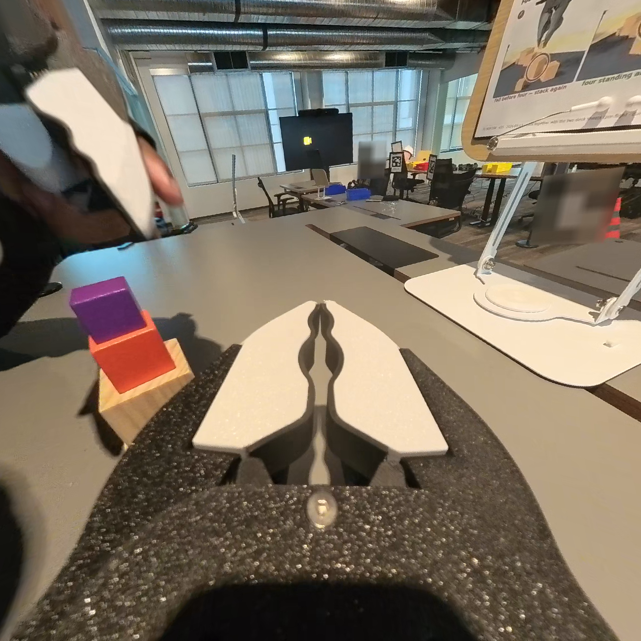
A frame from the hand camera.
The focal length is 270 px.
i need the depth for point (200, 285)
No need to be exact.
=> 447 millimeters
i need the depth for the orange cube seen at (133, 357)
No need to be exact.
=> 123 millimeters
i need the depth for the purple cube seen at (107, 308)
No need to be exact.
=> 113 millimeters
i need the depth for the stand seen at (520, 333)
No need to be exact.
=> 268 millimeters
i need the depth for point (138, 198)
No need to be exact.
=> 120 millimeters
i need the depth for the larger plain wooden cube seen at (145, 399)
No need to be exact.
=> 128 millimeters
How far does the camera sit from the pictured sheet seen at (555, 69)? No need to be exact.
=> 265 millimeters
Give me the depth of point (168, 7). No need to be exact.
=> 3186 millimeters
